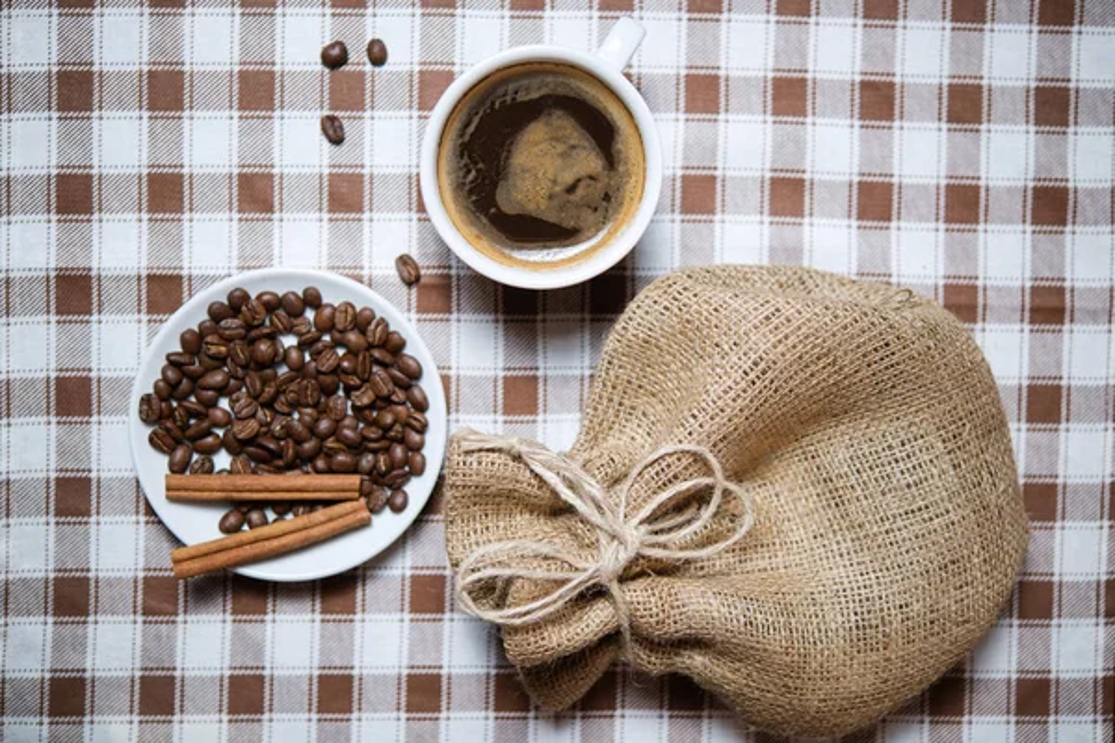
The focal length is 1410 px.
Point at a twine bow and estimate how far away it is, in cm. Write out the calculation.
Location: (604, 522)
Endpoints: (459, 567), (749, 496)
Apparent size = √((749 - 459)² + (567 - 496)²) = 299 px
Physical size ≈ 10.7 cm
Depth = focal length · physical size / apparent size = 1410 · 10.7 / 299 = 50.5 cm
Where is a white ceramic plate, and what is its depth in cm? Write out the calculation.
Location: (205, 513)
Endpoints: (194, 298), (372, 554)
Apparent size = √((372 - 194)² + (554 - 298)²) = 312 px
Physical size ≈ 12.4 cm
Depth = focal length · physical size / apparent size = 1410 · 12.4 / 312 = 56.0 cm
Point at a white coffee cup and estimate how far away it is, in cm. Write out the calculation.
Location: (625, 93)
Endpoints: (485, 275), (629, 19)
Apparent size = √((629 - 485)² + (275 - 19)²) = 294 px
Physical size ≈ 10.8 cm
Depth = focal length · physical size / apparent size = 1410 · 10.8 / 294 = 51.8 cm
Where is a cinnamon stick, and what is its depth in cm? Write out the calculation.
Location: (268, 541)
Endpoints: (173, 567), (368, 513)
Apparent size = √((368 - 173)² + (567 - 513)²) = 202 px
Physical size ≈ 8.0 cm
Depth = focal length · physical size / apparent size = 1410 · 8.0 / 202 = 55.8 cm
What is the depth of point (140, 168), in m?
0.577
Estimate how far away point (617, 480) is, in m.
0.525
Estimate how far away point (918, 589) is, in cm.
52.2
